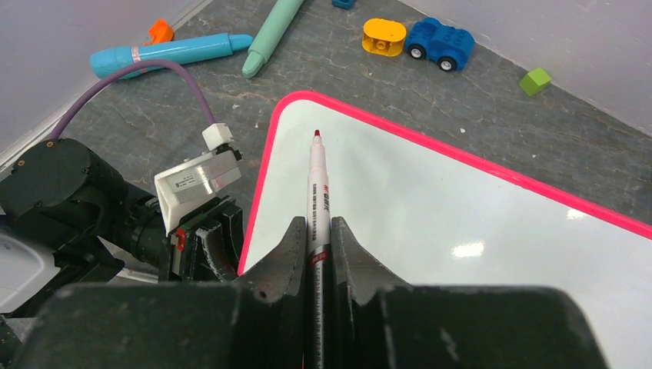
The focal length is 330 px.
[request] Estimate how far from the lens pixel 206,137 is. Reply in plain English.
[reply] Somewhere near 11.1 inches.
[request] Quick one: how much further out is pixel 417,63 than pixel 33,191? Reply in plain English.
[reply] by 10.7 inches
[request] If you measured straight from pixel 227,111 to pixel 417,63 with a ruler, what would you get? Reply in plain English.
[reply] That's roughly 11.5 inches.
